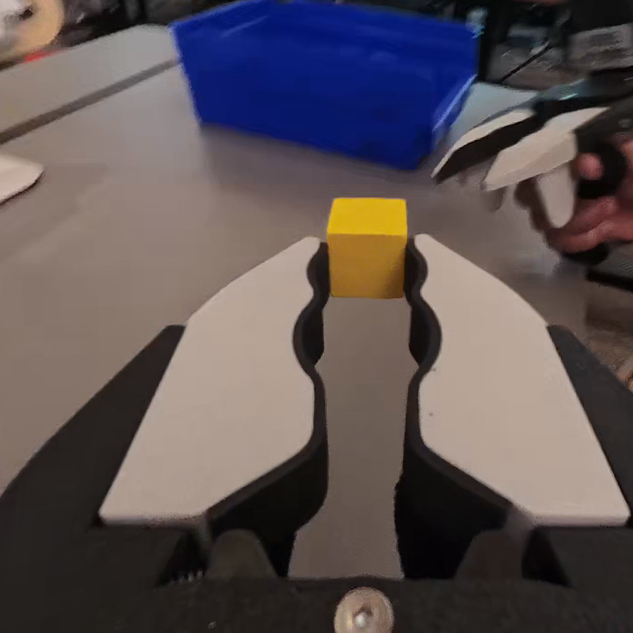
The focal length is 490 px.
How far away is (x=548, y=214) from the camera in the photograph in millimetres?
280

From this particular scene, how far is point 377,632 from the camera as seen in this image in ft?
0.176

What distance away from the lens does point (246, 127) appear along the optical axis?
0.548 m

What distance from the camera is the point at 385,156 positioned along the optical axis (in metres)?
0.492

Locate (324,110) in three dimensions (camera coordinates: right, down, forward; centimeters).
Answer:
(1.3, -21.2, 48.5)

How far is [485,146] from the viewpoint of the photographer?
0.299 m

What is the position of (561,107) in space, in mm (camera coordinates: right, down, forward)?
(166, -140, 299)

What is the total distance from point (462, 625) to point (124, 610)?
34 mm

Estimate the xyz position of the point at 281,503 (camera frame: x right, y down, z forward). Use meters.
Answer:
(-0.004, 0.026, 0.073)

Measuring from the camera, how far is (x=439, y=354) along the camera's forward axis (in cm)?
8.6

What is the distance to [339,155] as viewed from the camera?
518 millimetres

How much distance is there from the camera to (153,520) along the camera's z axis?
0.220 feet

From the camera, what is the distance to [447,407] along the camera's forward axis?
77 millimetres
